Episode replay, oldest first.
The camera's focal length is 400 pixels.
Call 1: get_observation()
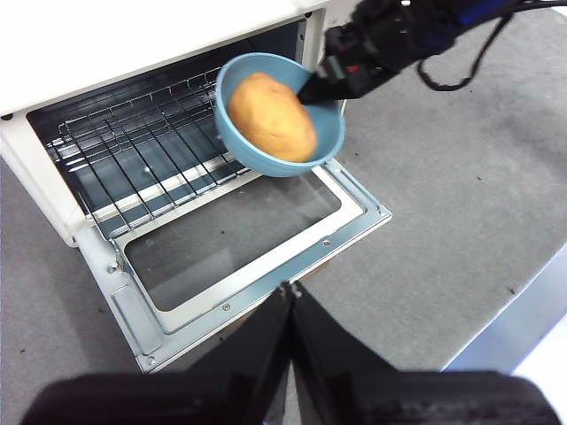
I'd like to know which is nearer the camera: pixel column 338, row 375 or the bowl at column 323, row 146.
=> Looks like pixel column 338, row 375.
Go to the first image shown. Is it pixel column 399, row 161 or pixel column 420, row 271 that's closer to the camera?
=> Should be pixel column 420, row 271.
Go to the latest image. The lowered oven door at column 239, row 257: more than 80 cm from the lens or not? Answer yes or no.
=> No.
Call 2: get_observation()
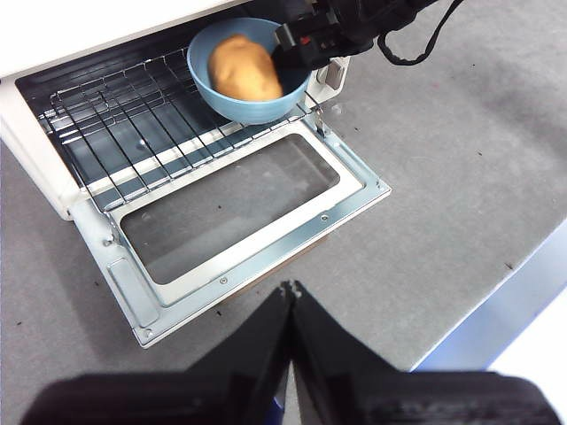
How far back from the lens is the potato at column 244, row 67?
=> Depth: 38.5 cm.
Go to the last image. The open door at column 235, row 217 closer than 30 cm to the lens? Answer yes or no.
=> No.
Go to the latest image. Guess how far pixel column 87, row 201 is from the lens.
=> 39.9 cm, roughly.
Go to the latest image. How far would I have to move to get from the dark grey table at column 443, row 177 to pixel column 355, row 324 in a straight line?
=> Estimated: 22.7 cm.
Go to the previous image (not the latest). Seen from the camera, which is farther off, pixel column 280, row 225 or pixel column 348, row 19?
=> Pixel column 280, row 225 sits farther back.
